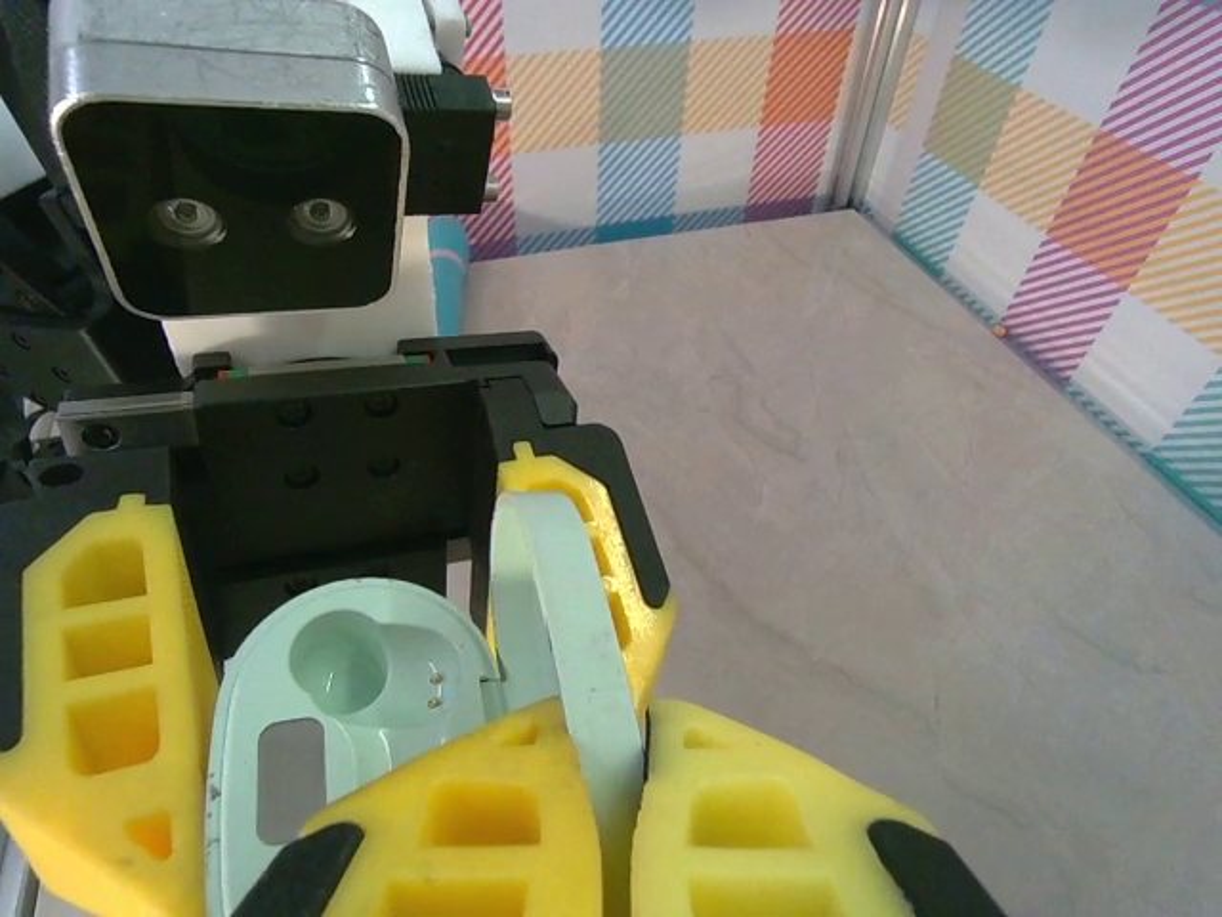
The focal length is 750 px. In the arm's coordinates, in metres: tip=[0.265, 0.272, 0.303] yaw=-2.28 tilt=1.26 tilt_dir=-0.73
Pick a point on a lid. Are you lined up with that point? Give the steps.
Lid: pixel (554, 612)
Going straight down, the gripper lands at: (614, 744)
Offset right in the image ≈ -0.008 m
Offset up in the image ≈ 0.006 m
Image right, in the arm's axes = (cos(yaw), sin(yaw)) = (cos(-2.28), sin(-2.28)) = (-0.651, -0.759)
Image up, in the arm's axes = (-sin(yaw), cos(yaw)) = (0.759, -0.651)
Move = offset right * image right + offset up * image up = -0.008 * (-0.651, -0.759) + 0.006 * (0.759, -0.651) = (0.010, 0.002) m
Target = tip + move = (0.265, 0.272) + (0.010, 0.002) = (0.275, 0.274) m
Length of the move = sqrt(0.010^2 + 0.002^2) = 0.010 m
Lined up (within 0.02 m)? 0.010 < 0.02, so yes
